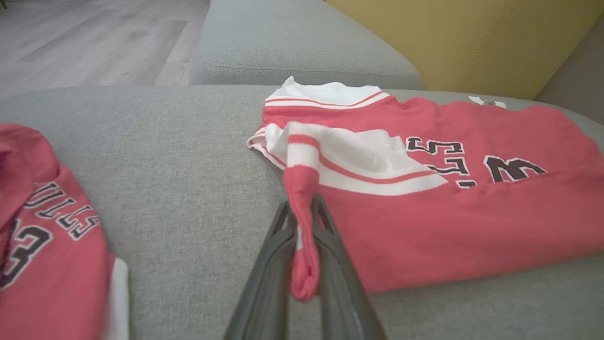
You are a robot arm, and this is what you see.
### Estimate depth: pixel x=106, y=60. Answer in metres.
~1.14 metres.

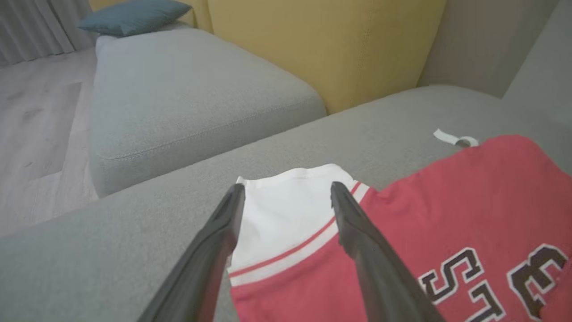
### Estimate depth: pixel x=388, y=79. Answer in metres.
~0.58 metres.

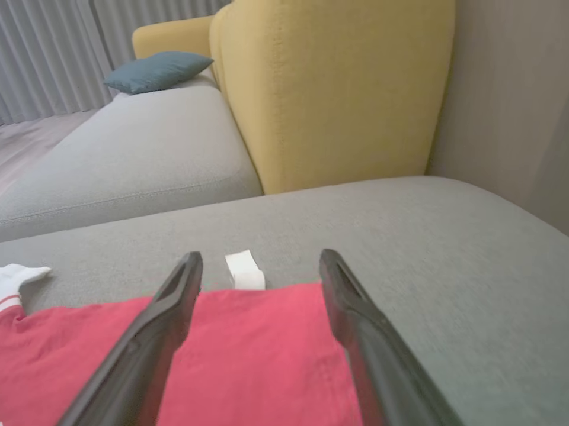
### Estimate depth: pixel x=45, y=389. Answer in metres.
~0.16 metres.

